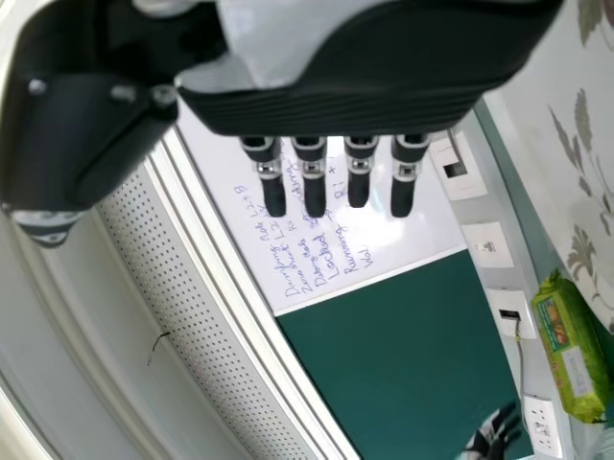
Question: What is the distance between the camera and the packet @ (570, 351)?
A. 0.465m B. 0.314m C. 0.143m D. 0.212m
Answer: B

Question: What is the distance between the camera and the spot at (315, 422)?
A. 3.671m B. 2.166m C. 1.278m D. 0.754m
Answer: C

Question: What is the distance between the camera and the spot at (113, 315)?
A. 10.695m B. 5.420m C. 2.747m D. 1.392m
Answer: D

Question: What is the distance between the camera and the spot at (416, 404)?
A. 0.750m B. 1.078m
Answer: B

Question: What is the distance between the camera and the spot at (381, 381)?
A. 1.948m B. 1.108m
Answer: B

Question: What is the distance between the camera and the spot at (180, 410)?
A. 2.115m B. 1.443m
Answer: B

